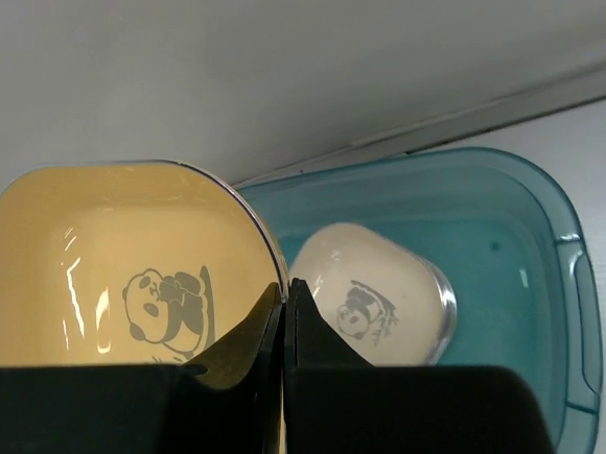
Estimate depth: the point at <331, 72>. Roughly 0.346 m.
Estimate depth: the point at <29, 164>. Roughly 0.489 m.
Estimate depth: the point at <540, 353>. Roughly 0.315 m.
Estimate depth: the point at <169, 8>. Roughly 0.274 m.
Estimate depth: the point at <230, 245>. Roughly 0.174 m.
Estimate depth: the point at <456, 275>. Roughly 0.366 m.
